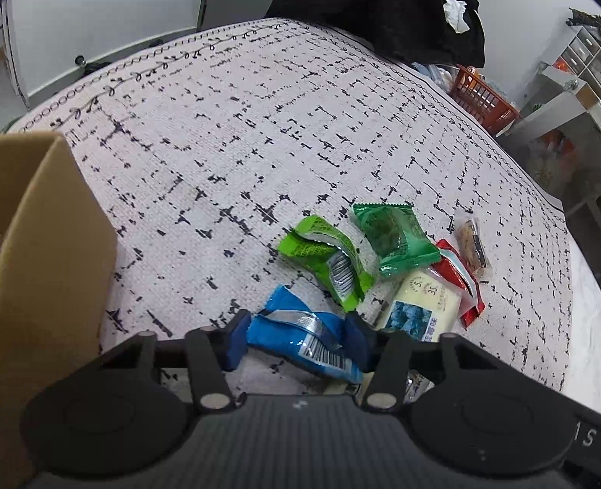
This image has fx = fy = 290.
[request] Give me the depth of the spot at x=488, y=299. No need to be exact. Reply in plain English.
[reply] 21 cm, roughly.
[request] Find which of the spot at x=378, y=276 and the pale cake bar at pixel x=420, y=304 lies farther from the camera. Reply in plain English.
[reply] The farther one is the spot at x=378, y=276.
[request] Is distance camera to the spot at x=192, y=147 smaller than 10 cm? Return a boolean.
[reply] false
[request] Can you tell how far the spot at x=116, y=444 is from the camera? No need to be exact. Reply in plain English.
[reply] Depth: 4 cm.
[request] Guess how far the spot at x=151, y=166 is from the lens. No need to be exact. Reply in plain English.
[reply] The depth is 19 cm.
